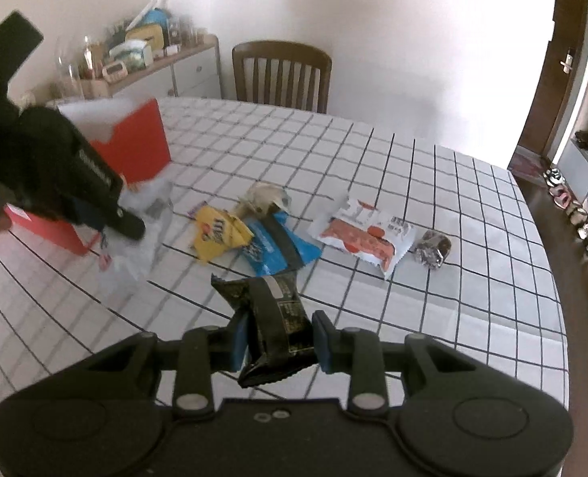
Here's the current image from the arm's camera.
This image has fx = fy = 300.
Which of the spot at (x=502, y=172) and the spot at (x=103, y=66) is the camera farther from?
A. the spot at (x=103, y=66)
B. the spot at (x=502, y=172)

A. the spot at (x=103, y=66)

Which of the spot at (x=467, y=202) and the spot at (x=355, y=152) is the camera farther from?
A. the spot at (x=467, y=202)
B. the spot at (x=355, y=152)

B. the spot at (x=355, y=152)

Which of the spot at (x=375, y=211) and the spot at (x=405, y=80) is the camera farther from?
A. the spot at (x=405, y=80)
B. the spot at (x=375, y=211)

A. the spot at (x=405, y=80)

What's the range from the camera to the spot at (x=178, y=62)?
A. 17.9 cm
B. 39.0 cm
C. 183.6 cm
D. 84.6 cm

D. 84.6 cm

